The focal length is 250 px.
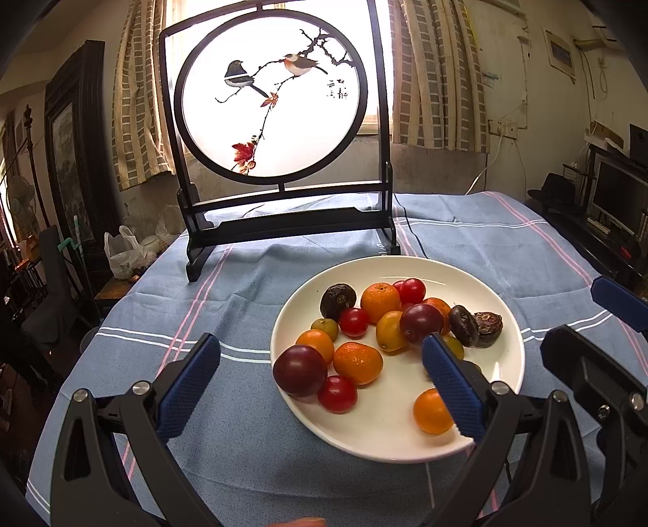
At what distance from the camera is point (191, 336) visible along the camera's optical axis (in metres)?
0.27

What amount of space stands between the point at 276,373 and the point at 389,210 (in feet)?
1.03

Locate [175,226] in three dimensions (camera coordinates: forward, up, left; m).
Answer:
(1.118, 0.205, 0.747)

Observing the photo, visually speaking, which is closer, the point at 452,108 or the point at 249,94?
the point at 249,94

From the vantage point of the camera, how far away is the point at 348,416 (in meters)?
0.18

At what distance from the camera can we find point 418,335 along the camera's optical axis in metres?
0.19

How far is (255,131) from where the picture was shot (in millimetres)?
328

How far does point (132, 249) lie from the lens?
90.3 cm

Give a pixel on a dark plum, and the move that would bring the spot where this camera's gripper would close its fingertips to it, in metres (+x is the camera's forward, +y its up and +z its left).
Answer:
[300,370], offset (0.034, -0.038, 0.014)

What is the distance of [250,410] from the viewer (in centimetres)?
19.4

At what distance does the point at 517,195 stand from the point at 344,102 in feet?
3.83

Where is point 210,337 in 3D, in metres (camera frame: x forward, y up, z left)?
(0.104, -0.032, 0.050)

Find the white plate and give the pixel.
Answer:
(511, 361)

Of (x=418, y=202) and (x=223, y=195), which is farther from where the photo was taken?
(x=223, y=195)

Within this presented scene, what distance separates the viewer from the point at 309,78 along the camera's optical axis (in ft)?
0.96

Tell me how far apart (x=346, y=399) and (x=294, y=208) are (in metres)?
0.46

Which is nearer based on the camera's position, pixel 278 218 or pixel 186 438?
pixel 186 438

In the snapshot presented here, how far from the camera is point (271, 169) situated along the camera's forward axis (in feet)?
1.20

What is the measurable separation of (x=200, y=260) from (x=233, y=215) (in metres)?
0.20
